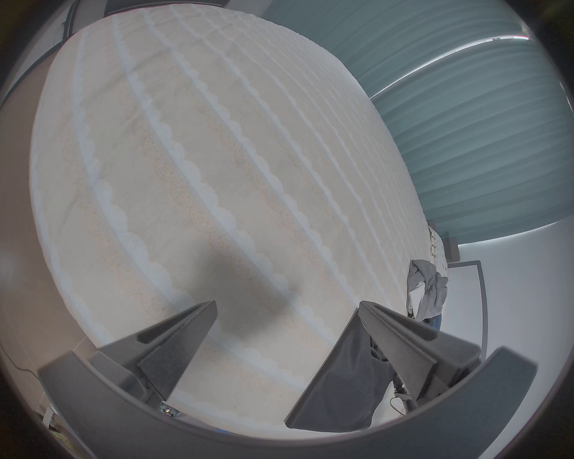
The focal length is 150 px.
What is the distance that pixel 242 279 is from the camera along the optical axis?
140 mm

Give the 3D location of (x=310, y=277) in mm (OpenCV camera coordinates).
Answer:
(30, 60, 189)

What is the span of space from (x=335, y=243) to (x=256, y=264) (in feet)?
0.43

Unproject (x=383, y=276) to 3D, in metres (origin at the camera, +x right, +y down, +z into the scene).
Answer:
(0.225, 0.109, 0.315)

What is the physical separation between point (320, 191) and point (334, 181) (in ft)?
0.17

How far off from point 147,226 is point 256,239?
0.10 m

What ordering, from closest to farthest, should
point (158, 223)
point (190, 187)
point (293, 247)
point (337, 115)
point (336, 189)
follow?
point (158, 223) → point (190, 187) → point (293, 247) → point (336, 189) → point (337, 115)

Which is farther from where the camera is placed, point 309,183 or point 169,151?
point 309,183

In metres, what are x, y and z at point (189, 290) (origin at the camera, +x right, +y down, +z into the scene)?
(-0.080, 0.051, 0.111)

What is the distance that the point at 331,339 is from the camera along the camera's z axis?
0.632 feet

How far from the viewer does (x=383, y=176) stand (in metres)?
0.45

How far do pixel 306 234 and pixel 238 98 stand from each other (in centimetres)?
21.5

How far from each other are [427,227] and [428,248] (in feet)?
0.91

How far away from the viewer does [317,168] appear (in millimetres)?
238

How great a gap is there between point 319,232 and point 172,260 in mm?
174

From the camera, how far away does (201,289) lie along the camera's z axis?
0.385ft

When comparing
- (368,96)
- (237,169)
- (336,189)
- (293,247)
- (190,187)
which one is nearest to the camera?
(190,187)

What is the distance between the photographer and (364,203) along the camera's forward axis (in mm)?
310

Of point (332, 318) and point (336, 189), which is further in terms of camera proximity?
point (336, 189)

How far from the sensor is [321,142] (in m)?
0.26

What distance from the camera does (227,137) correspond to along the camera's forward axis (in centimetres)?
15.7

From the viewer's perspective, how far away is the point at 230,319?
0.12m

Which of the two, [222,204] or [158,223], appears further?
[222,204]
